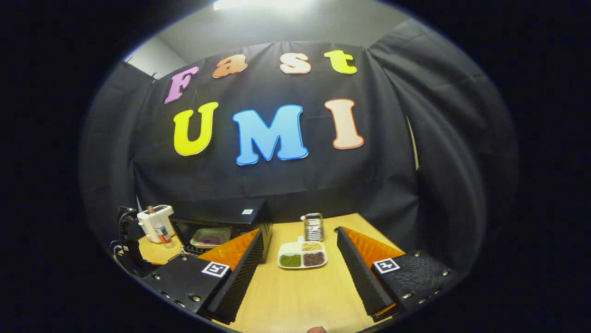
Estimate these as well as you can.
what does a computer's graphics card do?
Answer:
it handles the work of drawing images and video to show on the screen.
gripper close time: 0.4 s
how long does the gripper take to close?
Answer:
the gripper takes 0.4 s to close.
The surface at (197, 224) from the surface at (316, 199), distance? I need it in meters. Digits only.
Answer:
0.521
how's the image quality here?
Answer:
fisheye distortion with dark edges, fairly clear
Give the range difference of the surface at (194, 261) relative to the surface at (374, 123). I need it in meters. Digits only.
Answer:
-0.614
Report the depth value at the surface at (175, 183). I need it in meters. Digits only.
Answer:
0.649
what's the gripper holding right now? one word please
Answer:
nothing
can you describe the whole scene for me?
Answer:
a fisheye view looks past two black and orange gripper fingers onto a light wooden table. a white sectioned tray with green and dark contents sits between them, with a dark box-like object and a white item off to the left. behind it all, a black cloth hangs with big colorful letters spelling 'fast umi'.
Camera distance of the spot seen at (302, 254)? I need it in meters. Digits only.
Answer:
0.404
